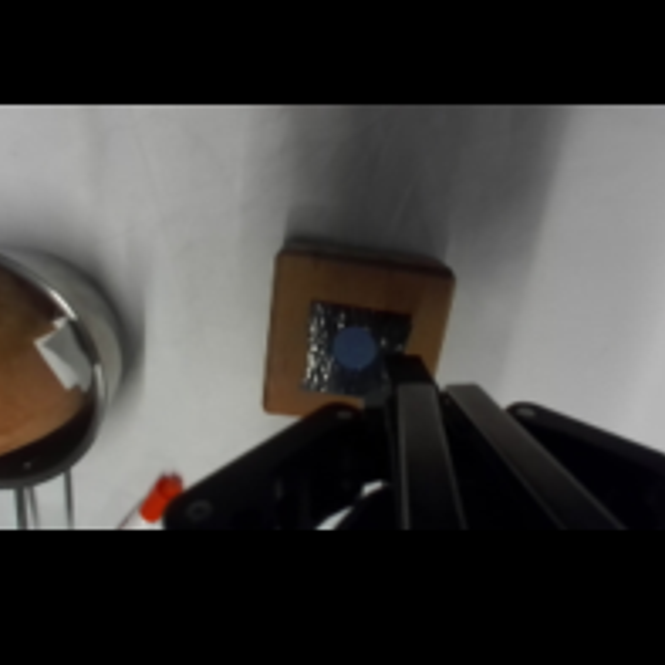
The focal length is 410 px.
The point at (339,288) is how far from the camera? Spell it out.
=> twenty centimetres
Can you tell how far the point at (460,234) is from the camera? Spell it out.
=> twenty-three centimetres
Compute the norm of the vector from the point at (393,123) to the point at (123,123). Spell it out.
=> fourteen centimetres
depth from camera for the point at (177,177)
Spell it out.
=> twenty-two centimetres
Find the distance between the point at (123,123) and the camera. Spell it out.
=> twenty-one centimetres
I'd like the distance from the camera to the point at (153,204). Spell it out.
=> twenty-two centimetres
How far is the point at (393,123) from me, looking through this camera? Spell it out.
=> twenty-one centimetres
